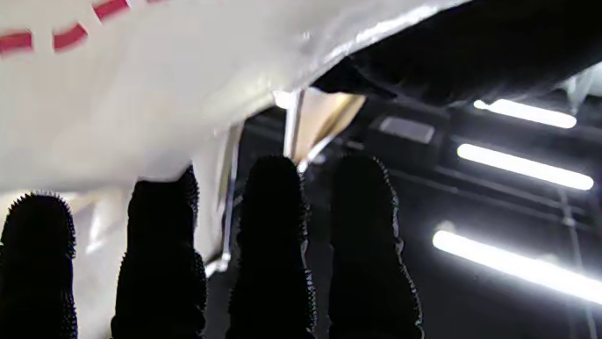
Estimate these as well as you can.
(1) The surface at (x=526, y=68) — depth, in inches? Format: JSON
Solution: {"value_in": 8.9}
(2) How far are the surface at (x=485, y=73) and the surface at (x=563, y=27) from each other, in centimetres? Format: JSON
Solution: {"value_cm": 3.9}
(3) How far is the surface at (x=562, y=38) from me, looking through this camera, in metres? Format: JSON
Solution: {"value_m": 0.219}
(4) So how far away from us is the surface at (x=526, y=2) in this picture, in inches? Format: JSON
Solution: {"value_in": 8.9}
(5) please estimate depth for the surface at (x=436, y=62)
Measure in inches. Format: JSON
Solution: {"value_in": 8.6}
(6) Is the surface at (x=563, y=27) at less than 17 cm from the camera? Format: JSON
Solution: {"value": false}
